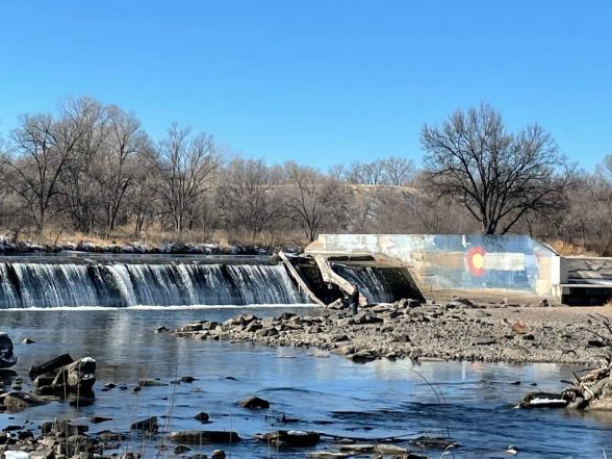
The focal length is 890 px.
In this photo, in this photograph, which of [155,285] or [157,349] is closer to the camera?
[157,349]

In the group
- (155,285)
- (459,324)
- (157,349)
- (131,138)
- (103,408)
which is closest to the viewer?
(103,408)

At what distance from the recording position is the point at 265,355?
59.8 ft

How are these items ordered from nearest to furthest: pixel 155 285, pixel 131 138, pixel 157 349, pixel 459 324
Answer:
1. pixel 157 349
2. pixel 459 324
3. pixel 155 285
4. pixel 131 138

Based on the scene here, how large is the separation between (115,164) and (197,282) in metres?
45.0

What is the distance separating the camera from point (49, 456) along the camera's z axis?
8509 millimetres

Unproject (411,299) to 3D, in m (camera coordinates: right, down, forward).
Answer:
(3.59, 2.36, 30.92)

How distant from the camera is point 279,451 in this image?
9.81 metres

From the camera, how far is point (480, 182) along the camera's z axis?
5360cm

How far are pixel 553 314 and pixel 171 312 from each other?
36.9ft

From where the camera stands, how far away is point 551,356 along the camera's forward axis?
18.5 m

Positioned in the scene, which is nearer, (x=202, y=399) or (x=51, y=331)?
(x=202, y=399)

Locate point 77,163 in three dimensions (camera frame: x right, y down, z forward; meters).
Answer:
(-18.24, -5.21, 69.95)

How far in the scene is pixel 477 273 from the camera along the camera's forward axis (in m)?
31.6

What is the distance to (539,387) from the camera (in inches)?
582

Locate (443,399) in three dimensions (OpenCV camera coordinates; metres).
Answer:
(1.99, 2.45, 13.25)

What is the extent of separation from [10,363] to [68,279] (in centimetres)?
1320

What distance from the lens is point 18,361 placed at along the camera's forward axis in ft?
51.9

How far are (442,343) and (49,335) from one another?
29.1 ft

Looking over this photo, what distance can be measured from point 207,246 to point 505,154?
20.5 meters

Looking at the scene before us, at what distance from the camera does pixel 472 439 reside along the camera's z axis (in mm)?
10854

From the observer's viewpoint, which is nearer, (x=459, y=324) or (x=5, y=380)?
(x=5, y=380)

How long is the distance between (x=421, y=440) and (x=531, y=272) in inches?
832
